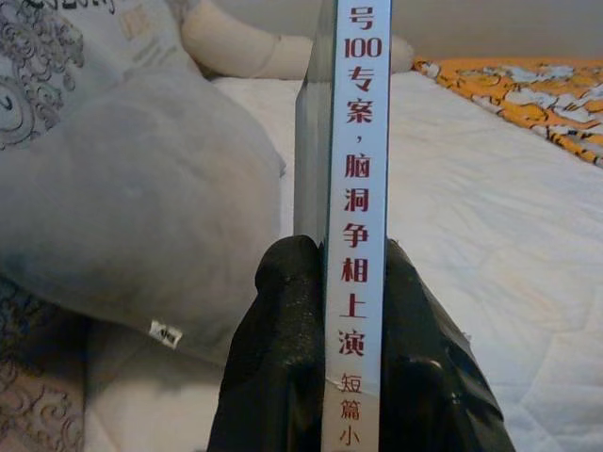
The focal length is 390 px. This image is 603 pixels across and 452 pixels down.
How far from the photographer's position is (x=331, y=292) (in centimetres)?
6.5

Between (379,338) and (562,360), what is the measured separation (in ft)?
1.254

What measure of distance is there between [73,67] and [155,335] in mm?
328

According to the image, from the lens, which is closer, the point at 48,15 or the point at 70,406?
the point at 70,406

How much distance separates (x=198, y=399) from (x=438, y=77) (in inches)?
44.99

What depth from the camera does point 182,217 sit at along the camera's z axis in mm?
265

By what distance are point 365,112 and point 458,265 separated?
42.6 cm

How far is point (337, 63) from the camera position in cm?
7.2

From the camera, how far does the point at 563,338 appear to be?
370 millimetres

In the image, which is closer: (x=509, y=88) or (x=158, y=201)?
(x=158, y=201)

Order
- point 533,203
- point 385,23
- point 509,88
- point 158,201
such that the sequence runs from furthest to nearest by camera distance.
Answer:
point 509,88 → point 533,203 → point 158,201 → point 385,23

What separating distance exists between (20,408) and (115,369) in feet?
0.266

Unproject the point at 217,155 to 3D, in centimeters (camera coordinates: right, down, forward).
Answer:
(-7.7, -6.6, 34.3)

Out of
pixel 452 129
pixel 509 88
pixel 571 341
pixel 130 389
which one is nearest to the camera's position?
pixel 130 389

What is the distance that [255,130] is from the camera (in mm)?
476

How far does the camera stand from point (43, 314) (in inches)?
11.40

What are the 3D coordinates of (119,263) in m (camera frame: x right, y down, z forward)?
(-0.110, 0.020, 0.229)

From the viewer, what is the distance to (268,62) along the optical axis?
1109 millimetres

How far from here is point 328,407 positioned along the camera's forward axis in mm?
62

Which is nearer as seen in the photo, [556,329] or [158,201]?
[158,201]

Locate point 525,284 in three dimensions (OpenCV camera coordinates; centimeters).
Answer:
(24.6, 6.1, 42.5)

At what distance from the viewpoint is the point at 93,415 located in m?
0.307

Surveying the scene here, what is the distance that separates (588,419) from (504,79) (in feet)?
3.539
